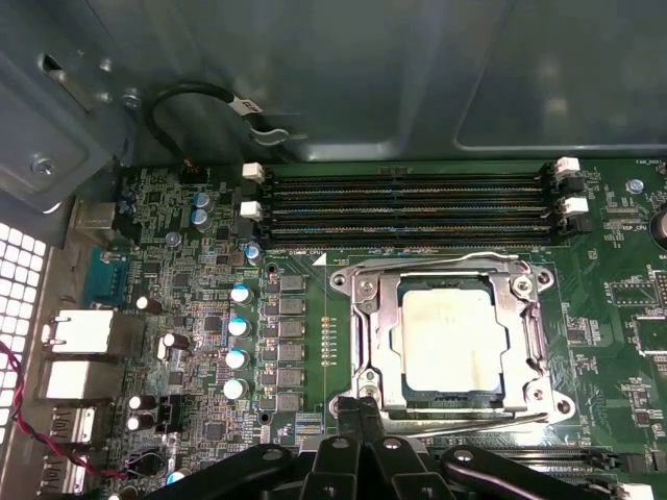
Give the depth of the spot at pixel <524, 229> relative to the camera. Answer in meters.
0.194m

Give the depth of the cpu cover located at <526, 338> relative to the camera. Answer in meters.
0.176m

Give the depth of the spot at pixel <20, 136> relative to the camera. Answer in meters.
0.129m

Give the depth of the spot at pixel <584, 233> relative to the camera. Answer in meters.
0.180m

